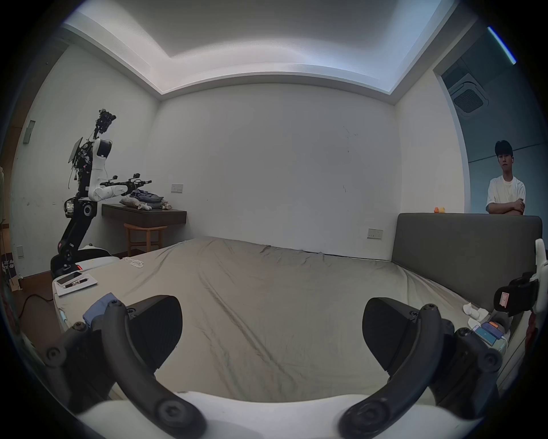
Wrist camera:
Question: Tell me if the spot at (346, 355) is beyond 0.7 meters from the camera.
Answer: No

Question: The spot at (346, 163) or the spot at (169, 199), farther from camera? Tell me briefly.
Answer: The spot at (169, 199) is deeper.

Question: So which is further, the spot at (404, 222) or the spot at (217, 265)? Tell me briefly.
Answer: That would be the spot at (404, 222).

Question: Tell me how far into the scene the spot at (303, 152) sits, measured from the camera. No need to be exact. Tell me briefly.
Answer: 1.5 meters from the camera.

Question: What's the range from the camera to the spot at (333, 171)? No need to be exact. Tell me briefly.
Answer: 1.4 meters, roughly.

